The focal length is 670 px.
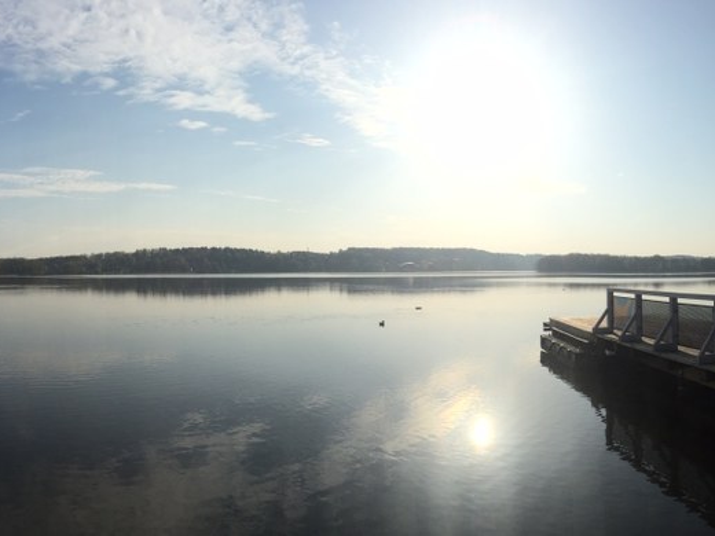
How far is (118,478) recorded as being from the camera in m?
11.7

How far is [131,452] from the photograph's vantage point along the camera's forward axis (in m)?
13.3

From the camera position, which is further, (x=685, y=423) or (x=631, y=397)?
(x=631, y=397)

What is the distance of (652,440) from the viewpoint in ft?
42.9

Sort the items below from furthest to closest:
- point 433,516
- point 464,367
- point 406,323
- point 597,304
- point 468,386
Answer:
point 597,304, point 406,323, point 464,367, point 468,386, point 433,516

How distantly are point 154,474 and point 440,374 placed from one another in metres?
12.0

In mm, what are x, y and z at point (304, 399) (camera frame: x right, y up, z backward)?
(-1344, -3461, -17973)

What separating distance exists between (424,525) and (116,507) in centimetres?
461

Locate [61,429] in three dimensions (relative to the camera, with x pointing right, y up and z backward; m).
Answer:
(-6.33, -3.50, -15.37)

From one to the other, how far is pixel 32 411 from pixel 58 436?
9.77ft

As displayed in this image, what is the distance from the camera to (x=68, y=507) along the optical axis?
10.5 meters

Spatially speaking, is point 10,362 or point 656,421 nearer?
point 656,421

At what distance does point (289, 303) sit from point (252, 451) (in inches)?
1859

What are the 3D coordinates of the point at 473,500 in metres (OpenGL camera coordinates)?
(1.80, -3.60, -10.24)

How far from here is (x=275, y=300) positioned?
212ft

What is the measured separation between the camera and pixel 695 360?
1196cm

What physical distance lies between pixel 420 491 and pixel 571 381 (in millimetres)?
10690

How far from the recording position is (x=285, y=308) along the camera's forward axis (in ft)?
174

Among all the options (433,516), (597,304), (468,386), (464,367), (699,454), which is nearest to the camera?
(433,516)

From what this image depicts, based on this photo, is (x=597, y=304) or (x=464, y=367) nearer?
(x=464, y=367)

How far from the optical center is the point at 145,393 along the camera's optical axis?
19.2 metres

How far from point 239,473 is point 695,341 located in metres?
9.26

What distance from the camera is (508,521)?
9324 mm
